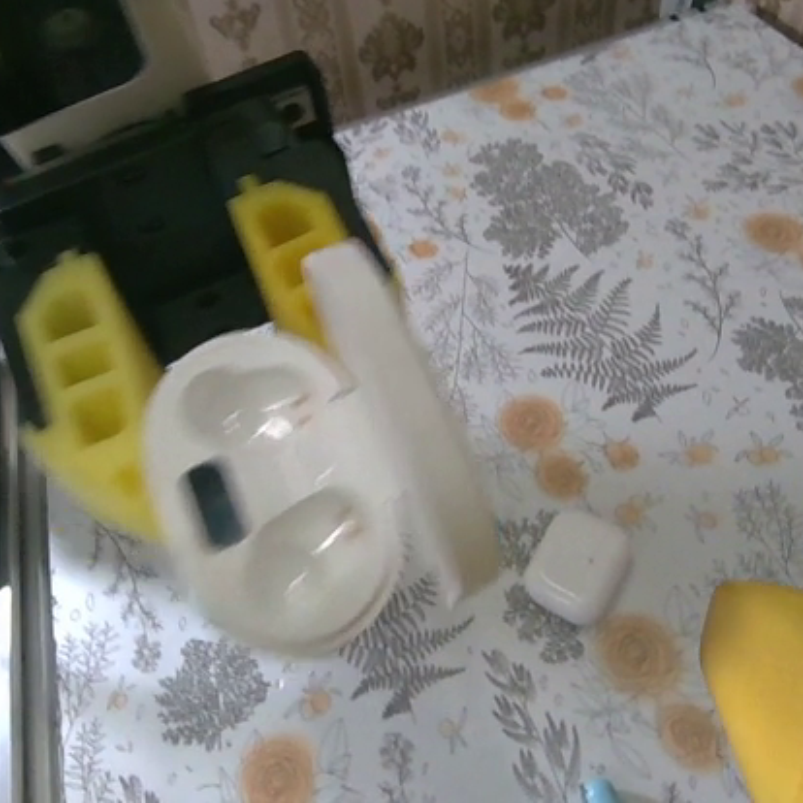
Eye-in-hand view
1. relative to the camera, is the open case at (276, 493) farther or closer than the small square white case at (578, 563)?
closer
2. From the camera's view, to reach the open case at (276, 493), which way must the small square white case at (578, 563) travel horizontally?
left
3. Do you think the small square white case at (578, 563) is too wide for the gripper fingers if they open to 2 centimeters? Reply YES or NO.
YES
